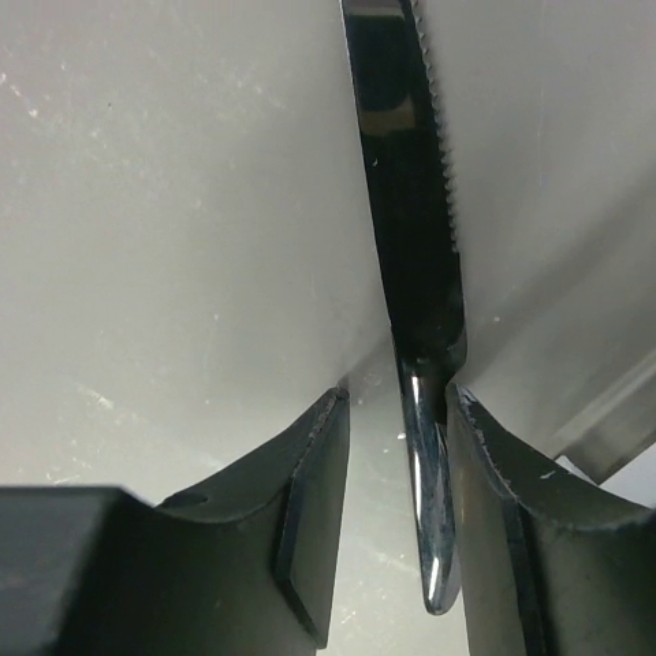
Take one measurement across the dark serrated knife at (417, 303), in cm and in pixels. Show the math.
Real size ≈ 1.9 cm
Edge pixels: (389, 307), (462, 297)
Size in the image = √((462 - 389)² + (307 - 297)²) = 74 px
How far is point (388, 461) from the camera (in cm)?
16.1
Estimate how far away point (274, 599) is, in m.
0.060
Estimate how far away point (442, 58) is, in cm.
11.4
